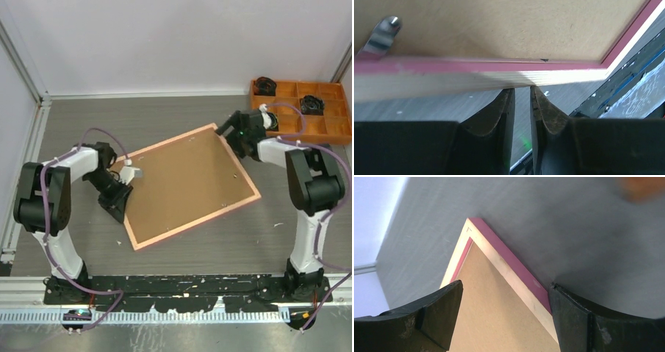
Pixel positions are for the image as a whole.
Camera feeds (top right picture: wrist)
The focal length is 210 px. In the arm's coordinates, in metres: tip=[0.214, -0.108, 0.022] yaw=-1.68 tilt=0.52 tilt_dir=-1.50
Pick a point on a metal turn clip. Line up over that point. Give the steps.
Metal turn clip: pixel (381, 37)
Going straight down, the gripper lands at: (517, 81)
Gap right in the picture ≈ -0.063 m
Gap up in the picture ≈ 0.063 m
Picture right, in the arm's axes = (cos(yaw), sin(yaw)) = (cos(-1.68), sin(-1.68)) = (-0.109, -0.994)
Picture up, in the arm's axes = (-sin(yaw), cos(yaw)) = (0.994, -0.109)
Move = gap right × picture right + gap up × picture up = -0.063 × (-0.109, -0.994) + 0.063 × (0.994, -0.109) = (0.069, 0.056) m
Goal = tip + move = (0.214, -0.108) + (0.069, 0.056) = (0.283, -0.052) m
Distance to move = √(0.069² + 0.056²) = 0.089 m
Lined up already (within 0.02 m)? 0.089 ≥ 0.02, so no
